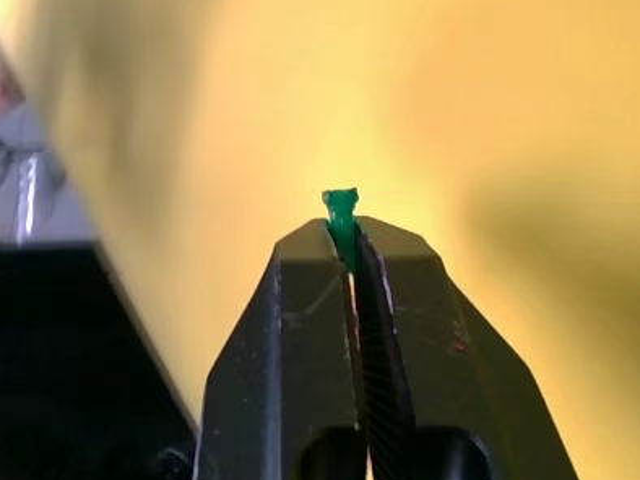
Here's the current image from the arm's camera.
Q1. the depth at the green fuse (cm)? A rough figure will do. Don't use digits.
A1. Ten centimetres.

Q2. The point at 632,323 closer than the point at 298,386? Answer yes or no.
A2. No.

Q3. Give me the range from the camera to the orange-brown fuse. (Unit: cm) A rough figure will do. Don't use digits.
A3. Not in view.

Q4. At what distance from the camera does the point at 134,179 appear (cm)? A rough figure will do. Don't use digits.
A4. Twenty-three centimetres.

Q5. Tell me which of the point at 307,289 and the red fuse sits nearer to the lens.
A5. No red fuse in this image.

